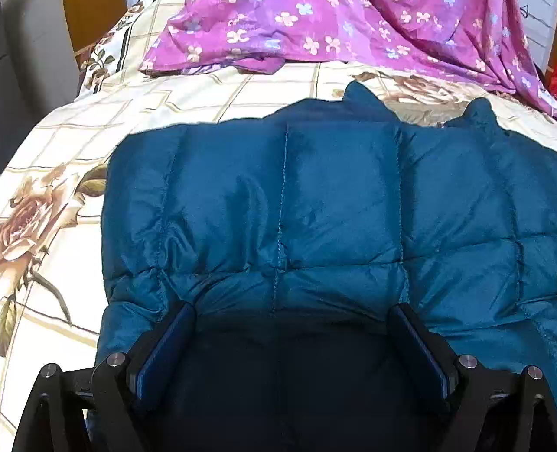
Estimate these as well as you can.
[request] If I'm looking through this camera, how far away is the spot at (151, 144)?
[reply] 14.0 centimeters
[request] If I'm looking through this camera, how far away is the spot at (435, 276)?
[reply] 10.3 centimeters
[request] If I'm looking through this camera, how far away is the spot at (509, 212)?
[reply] 10.4 centimeters
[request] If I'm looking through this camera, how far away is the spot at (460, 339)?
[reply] 9.2 centimeters
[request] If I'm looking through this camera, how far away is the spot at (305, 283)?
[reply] 11.1 centimeters
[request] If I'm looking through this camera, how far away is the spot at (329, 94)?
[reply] 32.2 centimeters
